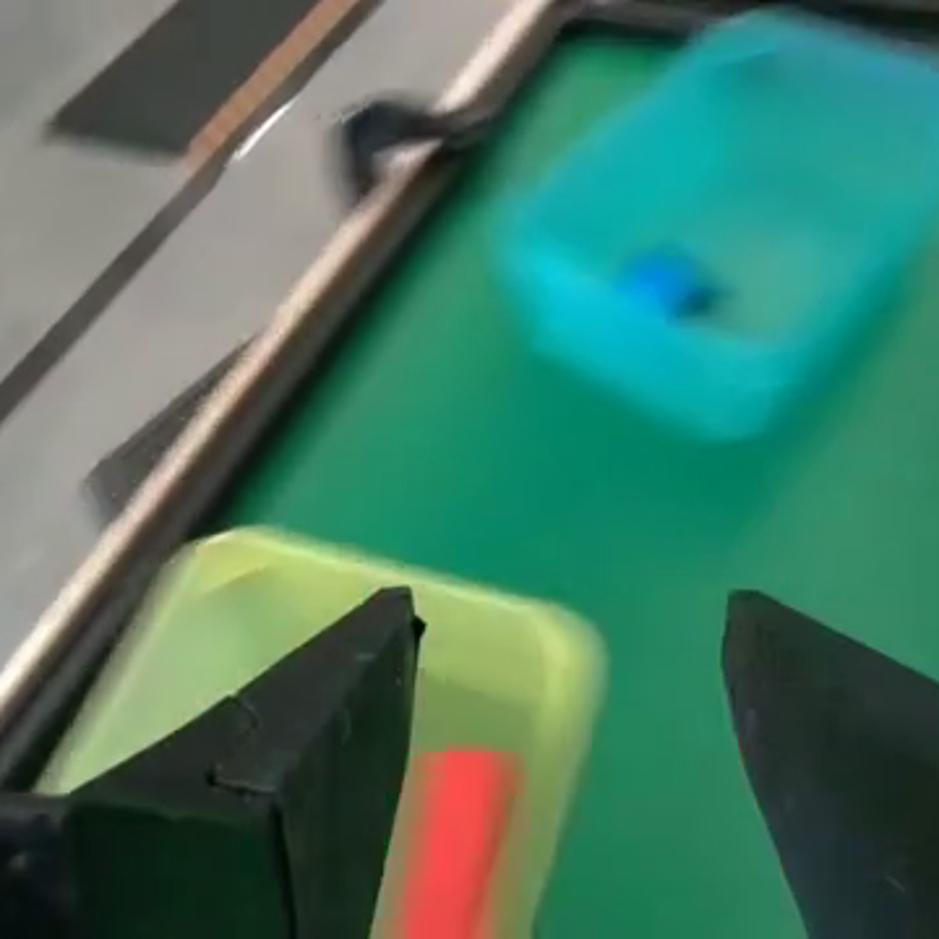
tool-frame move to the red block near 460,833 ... Left: 21 millimeters, then down: 129 millimeters, then forward: 103 millimeters
